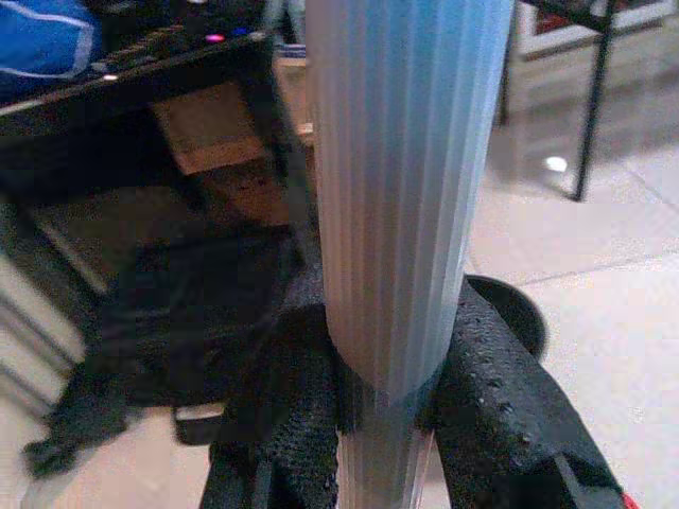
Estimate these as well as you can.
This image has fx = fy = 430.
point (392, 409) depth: 70 mm
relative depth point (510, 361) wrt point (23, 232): -937 mm
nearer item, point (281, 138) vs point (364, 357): Point (364, 357)
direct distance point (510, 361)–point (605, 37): 1123 mm
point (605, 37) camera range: 927 mm
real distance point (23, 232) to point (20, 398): 372 mm
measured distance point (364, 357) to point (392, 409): 13 mm
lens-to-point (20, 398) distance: 941 mm
